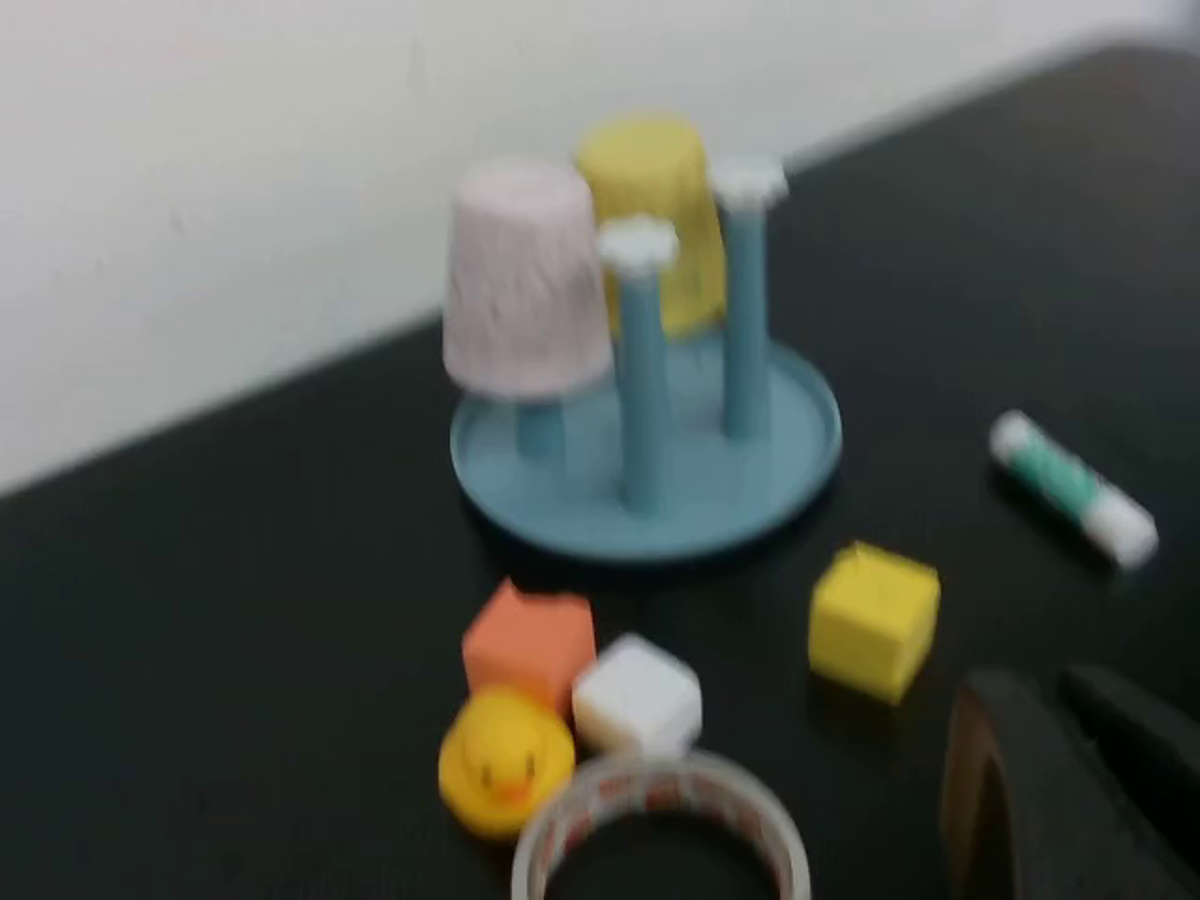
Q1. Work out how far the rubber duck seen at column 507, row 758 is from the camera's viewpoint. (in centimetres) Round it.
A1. Maybe 38 centimetres.

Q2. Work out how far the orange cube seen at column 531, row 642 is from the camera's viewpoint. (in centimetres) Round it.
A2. Maybe 42 centimetres.

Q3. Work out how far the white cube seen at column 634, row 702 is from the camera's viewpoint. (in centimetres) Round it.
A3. Maybe 40 centimetres.

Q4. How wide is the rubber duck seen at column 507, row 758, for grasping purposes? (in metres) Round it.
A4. Just about 0.05 metres.

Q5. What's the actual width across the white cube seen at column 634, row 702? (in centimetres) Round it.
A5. It measures about 5 centimetres.

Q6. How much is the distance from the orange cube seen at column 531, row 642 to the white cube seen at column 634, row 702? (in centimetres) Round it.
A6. About 5 centimetres apart.

